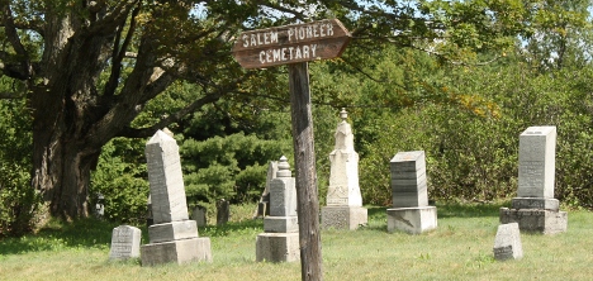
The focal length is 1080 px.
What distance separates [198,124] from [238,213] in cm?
550

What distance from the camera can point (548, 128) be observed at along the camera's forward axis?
789 inches

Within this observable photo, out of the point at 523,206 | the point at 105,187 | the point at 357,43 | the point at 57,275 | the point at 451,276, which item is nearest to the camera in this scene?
the point at 451,276

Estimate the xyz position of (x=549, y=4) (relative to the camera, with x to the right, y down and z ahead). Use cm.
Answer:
(590, -318, 2511)

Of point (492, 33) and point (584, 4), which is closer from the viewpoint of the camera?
point (492, 33)

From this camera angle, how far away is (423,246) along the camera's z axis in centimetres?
1844

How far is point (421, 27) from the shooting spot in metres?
22.4

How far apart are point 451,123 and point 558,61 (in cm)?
2195

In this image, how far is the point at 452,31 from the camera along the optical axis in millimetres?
22290

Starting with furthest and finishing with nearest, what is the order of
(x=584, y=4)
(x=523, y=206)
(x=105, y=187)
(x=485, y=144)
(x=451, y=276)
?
1. (x=584, y=4)
2. (x=105, y=187)
3. (x=485, y=144)
4. (x=523, y=206)
5. (x=451, y=276)

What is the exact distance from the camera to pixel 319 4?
938 inches

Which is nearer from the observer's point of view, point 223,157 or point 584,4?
point 223,157

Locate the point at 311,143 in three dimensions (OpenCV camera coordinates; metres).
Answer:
(0.14, 0.03, 10.40)

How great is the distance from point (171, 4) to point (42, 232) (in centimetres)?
591

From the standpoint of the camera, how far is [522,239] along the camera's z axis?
18.4m

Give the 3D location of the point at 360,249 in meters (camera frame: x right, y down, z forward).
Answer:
(1.09, 1.86, 18.28)

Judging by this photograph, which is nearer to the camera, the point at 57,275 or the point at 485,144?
the point at 57,275

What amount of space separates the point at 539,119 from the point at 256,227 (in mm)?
11216

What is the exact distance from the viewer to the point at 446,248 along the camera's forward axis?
1767 centimetres

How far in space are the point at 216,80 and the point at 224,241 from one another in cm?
628

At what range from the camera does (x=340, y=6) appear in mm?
23356

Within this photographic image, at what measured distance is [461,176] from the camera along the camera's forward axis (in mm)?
34148

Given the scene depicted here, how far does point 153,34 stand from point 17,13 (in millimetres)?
2932
